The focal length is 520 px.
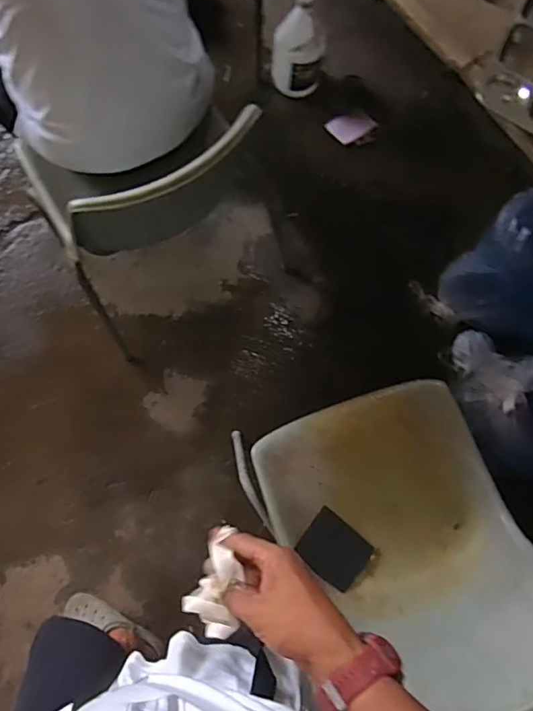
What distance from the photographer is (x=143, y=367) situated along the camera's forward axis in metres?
1.495

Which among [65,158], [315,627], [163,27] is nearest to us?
[315,627]

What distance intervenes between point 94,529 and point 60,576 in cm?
14.6

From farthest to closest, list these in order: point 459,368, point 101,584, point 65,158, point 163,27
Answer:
1. point 459,368
2. point 101,584
3. point 65,158
4. point 163,27

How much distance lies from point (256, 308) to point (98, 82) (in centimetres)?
75.4

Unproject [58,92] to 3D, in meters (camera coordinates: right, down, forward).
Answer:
(-0.380, -0.476, 0.960)

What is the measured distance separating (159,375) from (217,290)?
0.312 metres

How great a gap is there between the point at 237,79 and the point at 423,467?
1.437 m

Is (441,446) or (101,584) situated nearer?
(441,446)

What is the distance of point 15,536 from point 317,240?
3.940 ft

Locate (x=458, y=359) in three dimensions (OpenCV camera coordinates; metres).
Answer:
(0.553, 0.015, 1.508)

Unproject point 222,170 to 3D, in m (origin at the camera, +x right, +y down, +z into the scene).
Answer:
(-0.101, -0.418, 1.196)

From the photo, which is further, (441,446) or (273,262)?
(273,262)

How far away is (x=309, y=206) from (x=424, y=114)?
1.899ft

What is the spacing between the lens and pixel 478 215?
1.918m

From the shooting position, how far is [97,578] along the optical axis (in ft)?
4.337

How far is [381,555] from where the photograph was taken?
108.3 centimetres

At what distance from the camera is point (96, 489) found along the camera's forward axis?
1405mm

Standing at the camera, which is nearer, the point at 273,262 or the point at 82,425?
the point at 82,425

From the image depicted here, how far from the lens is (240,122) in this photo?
2.865 feet

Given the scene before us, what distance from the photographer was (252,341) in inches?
61.39

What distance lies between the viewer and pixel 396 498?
1105 mm

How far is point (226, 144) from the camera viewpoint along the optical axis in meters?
0.848
